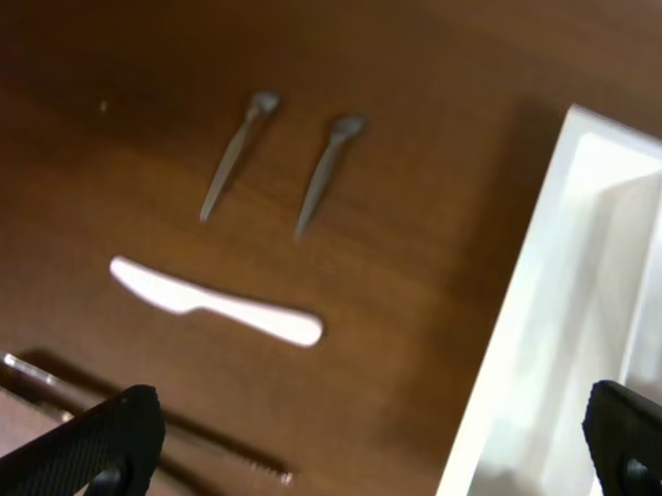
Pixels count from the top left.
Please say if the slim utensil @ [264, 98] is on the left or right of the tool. Left for the slim utensil @ [264, 98].
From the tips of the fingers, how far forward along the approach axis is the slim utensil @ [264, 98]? The slim utensil @ [264, 98] is 354 millimetres ahead.
